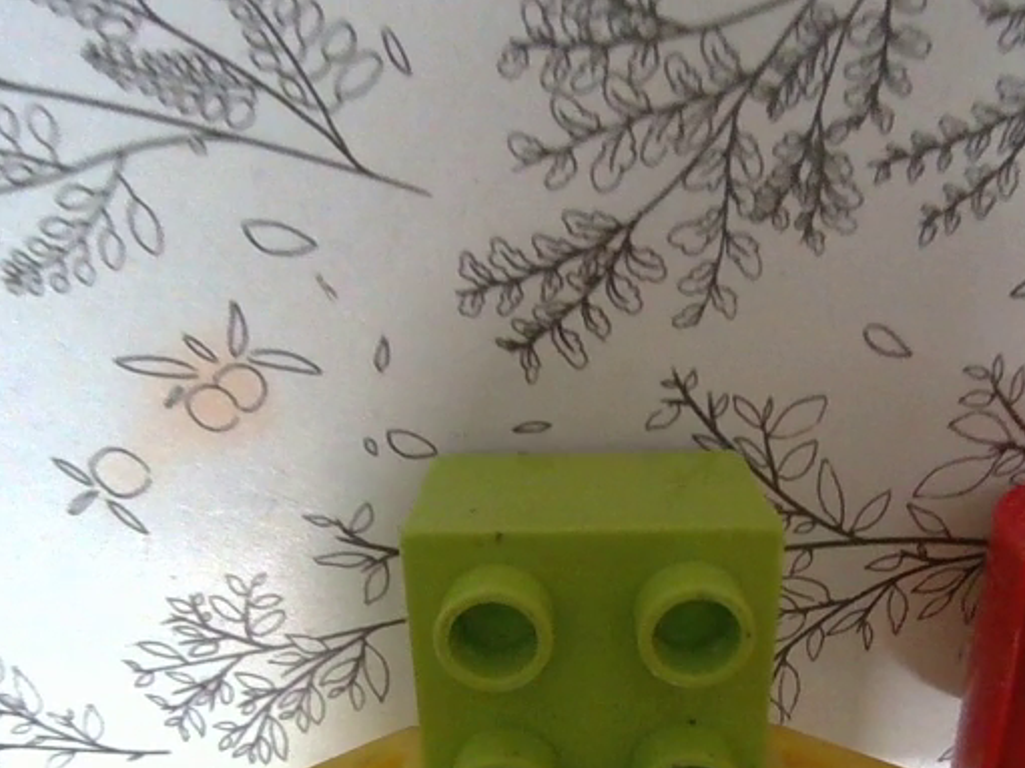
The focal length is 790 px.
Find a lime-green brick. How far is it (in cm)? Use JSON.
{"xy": [594, 594], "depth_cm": 6.7}
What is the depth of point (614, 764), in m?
0.072
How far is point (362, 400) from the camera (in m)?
0.080
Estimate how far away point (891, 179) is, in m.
0.075
